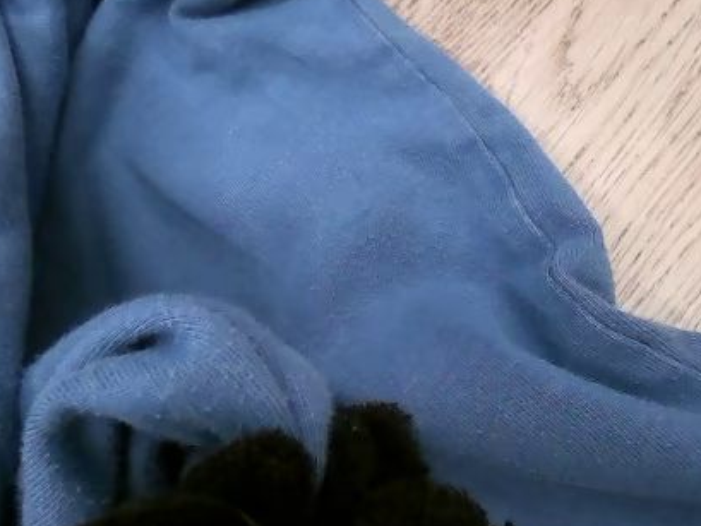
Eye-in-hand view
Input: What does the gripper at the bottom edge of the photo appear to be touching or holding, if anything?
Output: Blue fabric
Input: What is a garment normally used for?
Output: It is worn on the body for cover and warmth.
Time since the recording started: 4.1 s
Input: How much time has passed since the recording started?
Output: 4.1 s
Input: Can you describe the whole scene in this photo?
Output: A rumpled piece of blue fabric with a stitched seam fills most of the view, with a raised fold at the lower left. It lies on a light surface with a wood-grain pattern, visible at the upper right. Dark, fuzzy-looking shapes stick up from the bottom edge.
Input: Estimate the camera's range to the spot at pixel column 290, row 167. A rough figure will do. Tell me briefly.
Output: Roughly 5 in from the viewpoint.
